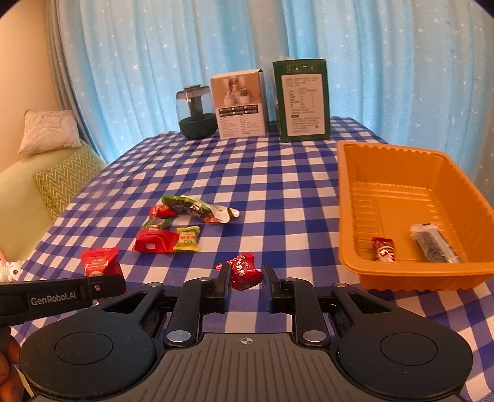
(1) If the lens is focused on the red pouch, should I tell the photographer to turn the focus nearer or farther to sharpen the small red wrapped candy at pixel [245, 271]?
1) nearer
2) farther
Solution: 1
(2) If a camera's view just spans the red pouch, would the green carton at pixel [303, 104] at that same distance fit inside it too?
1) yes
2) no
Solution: 2
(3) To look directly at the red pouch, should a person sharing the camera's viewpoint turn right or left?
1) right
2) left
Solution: 2
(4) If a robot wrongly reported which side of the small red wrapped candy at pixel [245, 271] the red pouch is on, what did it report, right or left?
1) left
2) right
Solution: 2
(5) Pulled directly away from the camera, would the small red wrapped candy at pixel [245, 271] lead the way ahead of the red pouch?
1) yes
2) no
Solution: 2
